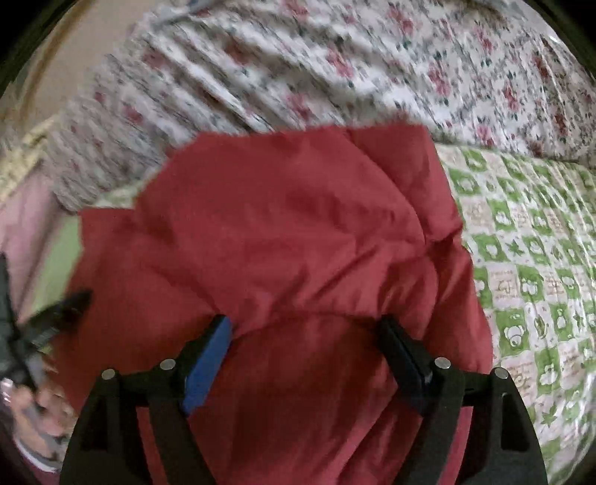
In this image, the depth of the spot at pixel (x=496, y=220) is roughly 7.7 inches.
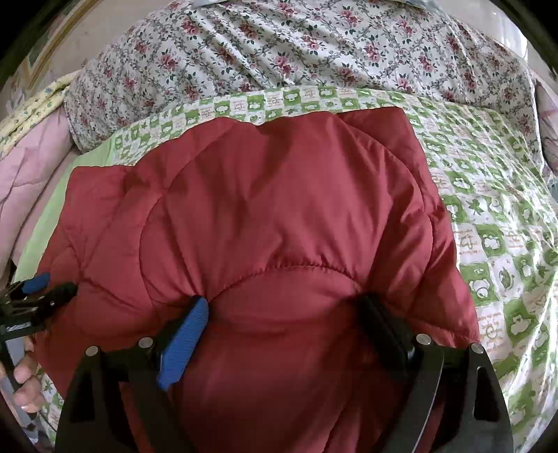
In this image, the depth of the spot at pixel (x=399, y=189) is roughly 4.0 inches.
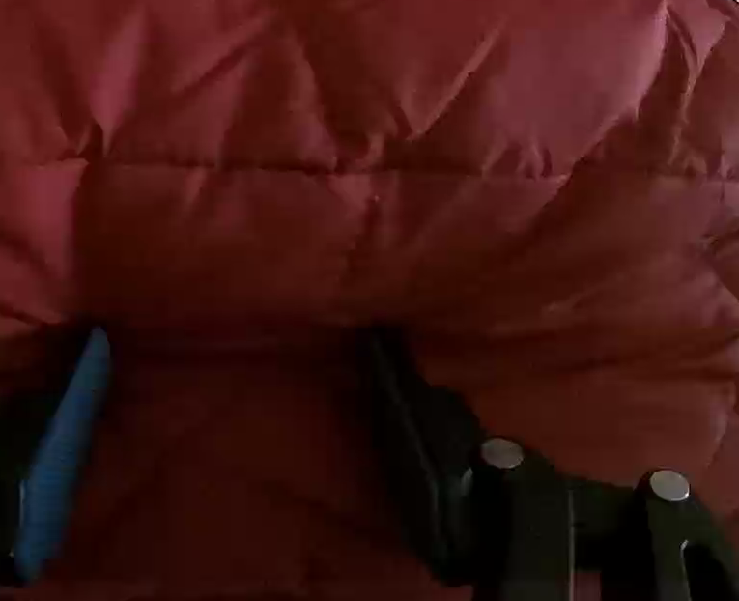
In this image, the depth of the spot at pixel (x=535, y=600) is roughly 2.4 inches.
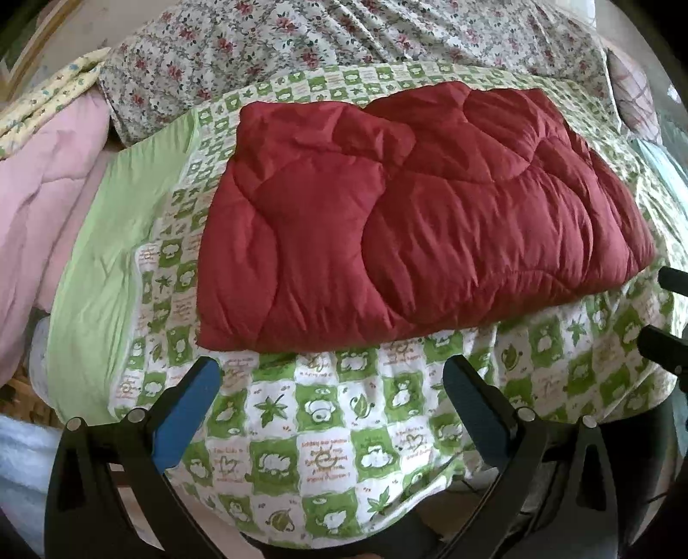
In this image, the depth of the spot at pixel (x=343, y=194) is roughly 7.7 inches.
